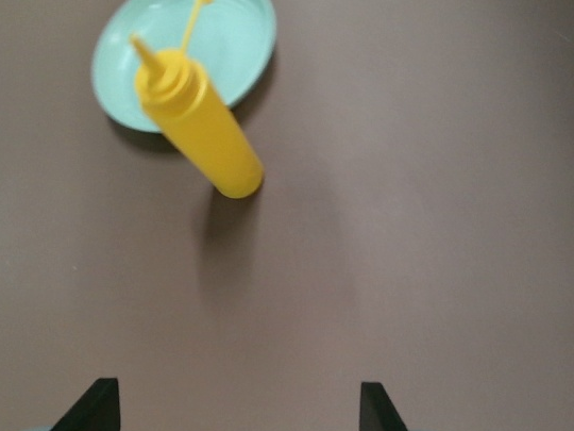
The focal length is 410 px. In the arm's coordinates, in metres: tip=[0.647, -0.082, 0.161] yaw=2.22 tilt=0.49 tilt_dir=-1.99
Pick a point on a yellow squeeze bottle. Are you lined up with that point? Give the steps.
Yellow squeeze bottle: at (179, 97)
Where the gripper would land: (308, 380)
Error right in the image ≈ -0.047 m
Error up in the image ≈ 0.161 m
Image right, in the arm's axes = (cos(yaw), sin(yaw)) = (cos(2.22), sin(2.22)) = (-0.605, 0.797)
Image up, in the arm's axes = (-sin(yaw), cos(yaw)) = (-0.797, -0.605)
Move = error right × image right + error up × image up = -0.047 × (-0.605, 0.797) + 0.161 × (-0.797, -0.605) = (-0.100, -0.135) m
Target = tip + move = (0.647, -0.082) + (-0.100, -0.135) = (0.547, -0.217) m
Distance to move = √((-0.100)² + (-0.135)²) = 0.168 m
Lined up (within 0.02 m)? 0.168 ≥ 0.02, so no
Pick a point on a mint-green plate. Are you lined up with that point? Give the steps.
Mint-green plate: at (236, 30)
Where the gripper would land: (308, 380)
Error right in the image ≈ -0.060 m
Error up in the image ≈ 0.344 m
Image right, in the arm's axes = (cos(yaw), sin(yaw)) = (cos(2.22), sin(2.22)) = (-0.605, 0.797)
Image up, in the arm's axes = (-sin(yaw), cos(yaw)) = (-0.797, -0.605)
Move = error right × image right + error up × image up = -0.060 × (-0.605, 0.797) + 0.344 × (-0.797, -0.605) = (-0.238, -0.256) m
Target = tip + move = (0.647, -0.082) + (-0.238, -0.256) = (0.409, -0.338) m
Distance to move = √((-0.238)² + (-0.256)²) = 0.350 m
Lined up (within 0.02 m)? 0.350 ≥ 0.02, so no
